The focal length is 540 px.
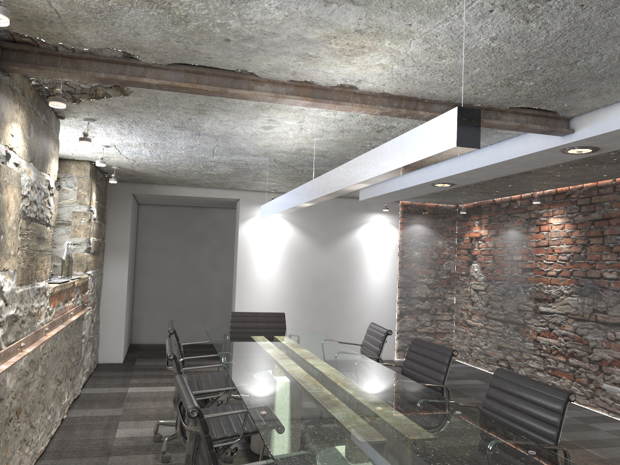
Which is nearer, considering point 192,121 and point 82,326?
point 192,121

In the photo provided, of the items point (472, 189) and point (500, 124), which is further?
point (472, 189)

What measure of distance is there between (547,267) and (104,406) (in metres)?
3.88

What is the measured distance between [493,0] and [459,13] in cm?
13

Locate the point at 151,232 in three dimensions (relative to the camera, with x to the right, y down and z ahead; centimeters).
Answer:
(-230, 0, 778)

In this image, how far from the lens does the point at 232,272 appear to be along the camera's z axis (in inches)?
318

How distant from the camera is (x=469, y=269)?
5.56m

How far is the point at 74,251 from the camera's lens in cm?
499

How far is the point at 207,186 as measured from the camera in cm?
660

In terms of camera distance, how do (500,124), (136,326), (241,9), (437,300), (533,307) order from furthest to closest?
(136,326), (437,300), (533,307), (500,124), (241,9)

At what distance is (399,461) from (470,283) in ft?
13.6

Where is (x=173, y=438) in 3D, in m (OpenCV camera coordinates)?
(-0.87, 1.31, 3.43)

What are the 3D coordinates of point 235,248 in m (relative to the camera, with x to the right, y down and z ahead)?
(-0.97, 0.21, 6.99)

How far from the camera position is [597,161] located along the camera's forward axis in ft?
13.0

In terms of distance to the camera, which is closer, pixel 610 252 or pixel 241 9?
pixel 241 9

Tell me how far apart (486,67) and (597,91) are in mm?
652

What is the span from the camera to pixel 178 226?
7885mm

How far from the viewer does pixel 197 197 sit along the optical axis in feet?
22.1

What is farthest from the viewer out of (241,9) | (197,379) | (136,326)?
(136,326)

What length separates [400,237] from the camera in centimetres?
725

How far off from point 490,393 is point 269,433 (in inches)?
45.2

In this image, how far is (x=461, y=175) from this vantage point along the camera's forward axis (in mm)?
4222

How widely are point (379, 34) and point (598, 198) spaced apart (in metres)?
2.73
